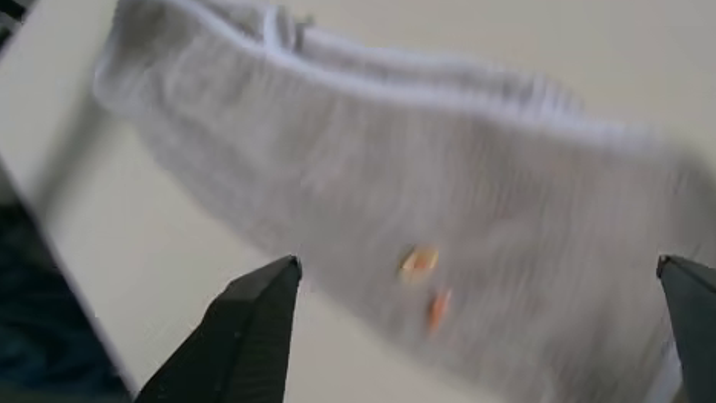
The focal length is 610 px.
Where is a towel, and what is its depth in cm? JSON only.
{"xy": [491, 224], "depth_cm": 25.6}
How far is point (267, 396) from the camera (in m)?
0.102
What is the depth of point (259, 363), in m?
0.100
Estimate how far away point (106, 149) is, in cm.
42.6
